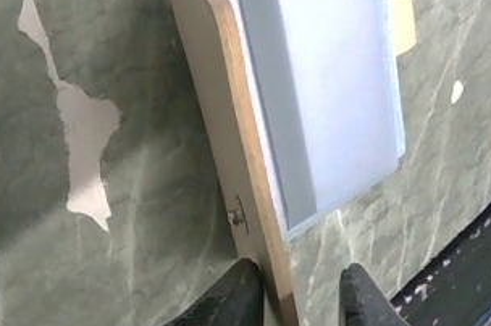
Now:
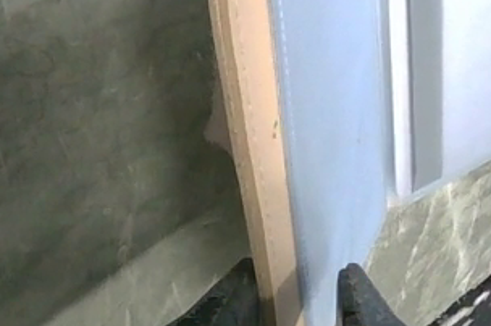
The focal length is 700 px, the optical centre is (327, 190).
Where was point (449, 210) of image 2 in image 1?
[343, 238]
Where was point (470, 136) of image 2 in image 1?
[341, 170]
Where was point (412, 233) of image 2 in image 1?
[306, 265]
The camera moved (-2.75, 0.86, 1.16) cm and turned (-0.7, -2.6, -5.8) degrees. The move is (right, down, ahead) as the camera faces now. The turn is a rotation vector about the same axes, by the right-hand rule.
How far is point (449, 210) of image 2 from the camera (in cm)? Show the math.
In image 1: (343, 238)
Lens distortion: small
Without the rotation = (343, 238) rotated by (0.7, 2.6, 5.8) degrees = (370, 232)
Parallax in x = 370 - 449 = -79 px
Pixels from centre = 370 - 327 = 43 px
Depth = (focal length · move right - pixels from centre · move ahead) / parallax = (700 · (-2.75) - 43 · 1.16) / (-79) = (-1925 - 49.88) / (-79) = -1974.88 / (-79) = 25.0 cm
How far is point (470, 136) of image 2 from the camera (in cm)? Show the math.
In image 1: (341, 170)
Lens distortion: small
Without the rotation = (341, 170) rotated by (0.7, 2.6, 5.8) degrees = (375, 165)
Parallax in x = 375 - 470 = -95 px
Pixels from centre = 375 - 327 = 48 px
Depth = (focal length · move right - pixels from centre · move ahead) / parallax = (700 · (-2.75) - 48 · 1.16) / (-95) = (-1925 - 55.68) / (-95) = -1980.68 / (-95) = 20.8 cm
